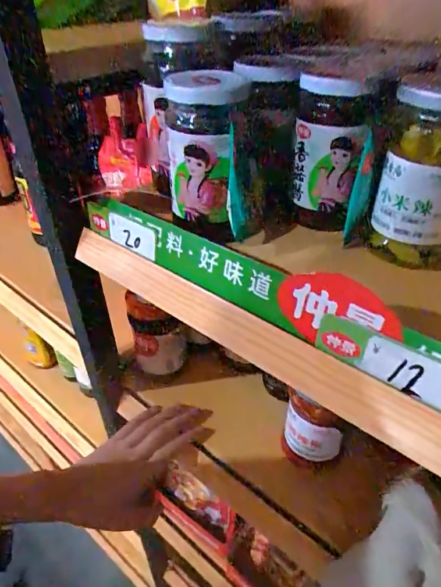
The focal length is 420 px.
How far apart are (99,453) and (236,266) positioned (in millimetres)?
279

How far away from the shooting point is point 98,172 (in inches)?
25.62

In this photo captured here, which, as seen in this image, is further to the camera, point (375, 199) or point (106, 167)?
point (106, 167)

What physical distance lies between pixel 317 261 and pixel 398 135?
108 millimetres

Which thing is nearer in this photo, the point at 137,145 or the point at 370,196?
the point at 370,196

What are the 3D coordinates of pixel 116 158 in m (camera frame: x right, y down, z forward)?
(-0.148, -0.192, 0.601)

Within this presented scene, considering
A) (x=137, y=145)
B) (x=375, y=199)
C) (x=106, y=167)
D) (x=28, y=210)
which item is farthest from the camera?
(x=28, y=210)

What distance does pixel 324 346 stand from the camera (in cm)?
25.0

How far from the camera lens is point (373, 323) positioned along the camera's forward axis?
23.2cm

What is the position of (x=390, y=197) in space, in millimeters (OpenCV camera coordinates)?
(116, -66, 290)

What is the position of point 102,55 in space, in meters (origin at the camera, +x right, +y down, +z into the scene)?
(-0.107, -0.215, 0.382)

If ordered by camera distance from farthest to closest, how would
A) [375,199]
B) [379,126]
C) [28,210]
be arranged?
[28,210] > [375,199] > [379,126]

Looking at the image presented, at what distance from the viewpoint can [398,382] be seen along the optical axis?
231mm

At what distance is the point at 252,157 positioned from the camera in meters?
0.304

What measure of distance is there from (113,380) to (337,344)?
0.352m

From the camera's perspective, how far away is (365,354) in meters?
0.234

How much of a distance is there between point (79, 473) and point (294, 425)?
0.222 m

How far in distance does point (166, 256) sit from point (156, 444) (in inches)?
8.82

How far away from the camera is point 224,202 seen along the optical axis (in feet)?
0.976

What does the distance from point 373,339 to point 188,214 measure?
0.161 metres

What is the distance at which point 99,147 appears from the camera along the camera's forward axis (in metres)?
0.602

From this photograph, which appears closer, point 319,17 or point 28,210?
point 319,17

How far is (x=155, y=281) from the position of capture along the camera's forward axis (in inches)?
12.93
